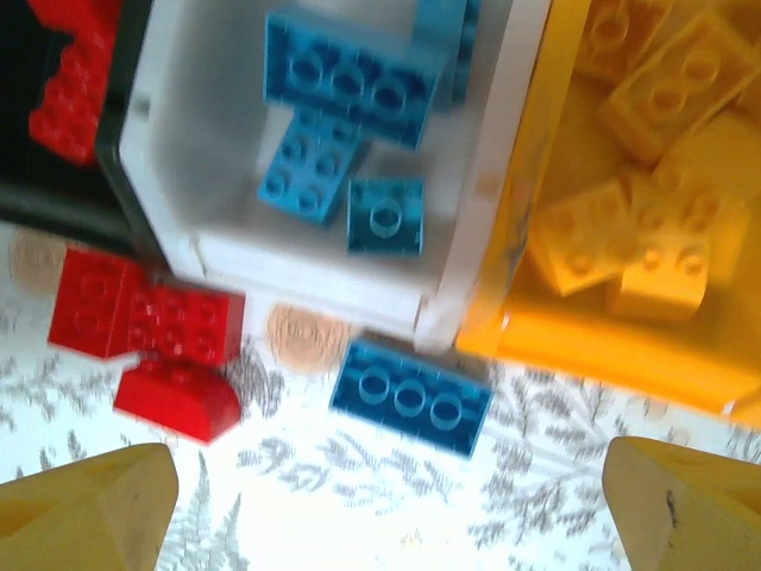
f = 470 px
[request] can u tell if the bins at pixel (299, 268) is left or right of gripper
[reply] Left
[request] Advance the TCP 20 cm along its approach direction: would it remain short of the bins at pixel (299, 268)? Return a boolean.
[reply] False
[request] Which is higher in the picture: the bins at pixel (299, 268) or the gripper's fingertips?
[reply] The bins at pixel (299, 268)
